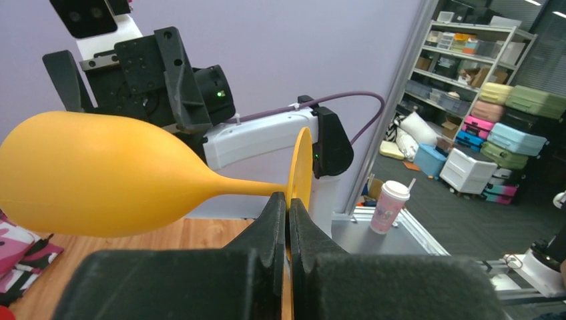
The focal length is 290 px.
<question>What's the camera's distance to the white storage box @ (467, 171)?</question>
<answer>338.4 cm</answer>
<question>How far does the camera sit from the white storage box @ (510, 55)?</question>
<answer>376.4 cm</answer>
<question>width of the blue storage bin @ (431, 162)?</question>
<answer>39.5 cm</answer>
